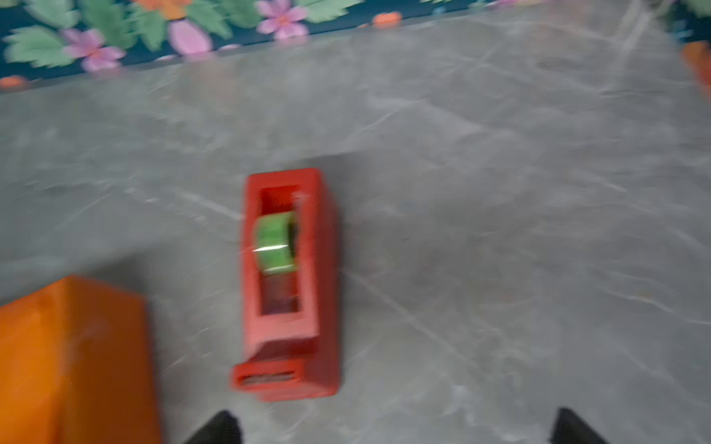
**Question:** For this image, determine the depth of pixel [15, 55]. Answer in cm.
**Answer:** 47.4

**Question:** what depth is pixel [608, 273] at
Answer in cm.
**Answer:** 25.5

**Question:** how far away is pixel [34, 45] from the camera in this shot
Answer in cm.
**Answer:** 46.4

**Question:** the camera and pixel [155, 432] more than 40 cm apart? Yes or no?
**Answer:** No.

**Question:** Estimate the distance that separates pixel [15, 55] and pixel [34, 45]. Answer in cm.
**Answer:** 3.3

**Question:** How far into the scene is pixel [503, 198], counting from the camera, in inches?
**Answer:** 11.8

